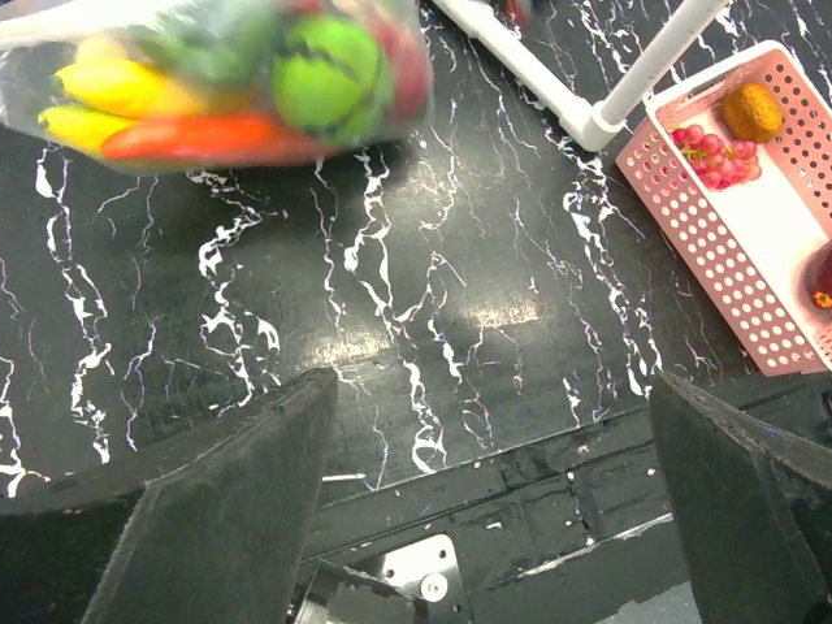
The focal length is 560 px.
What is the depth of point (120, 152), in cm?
30.4
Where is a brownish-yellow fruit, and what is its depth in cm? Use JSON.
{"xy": [749, 109], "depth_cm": 58.3}
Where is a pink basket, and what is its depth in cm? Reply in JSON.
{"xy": [726, 221], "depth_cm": 48.5}
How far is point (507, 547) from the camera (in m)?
0.44
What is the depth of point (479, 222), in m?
0.51
